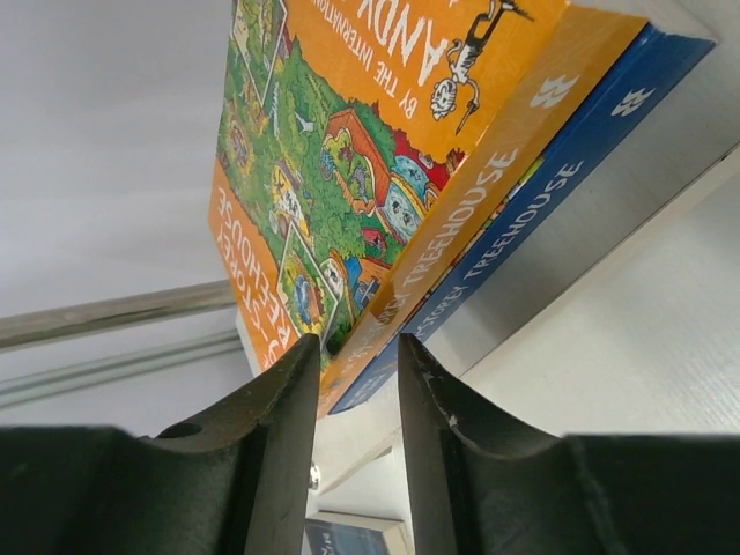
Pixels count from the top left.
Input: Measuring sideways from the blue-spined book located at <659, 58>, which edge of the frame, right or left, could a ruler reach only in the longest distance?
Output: left
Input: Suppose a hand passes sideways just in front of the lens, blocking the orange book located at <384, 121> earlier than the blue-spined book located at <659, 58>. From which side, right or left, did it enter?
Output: left
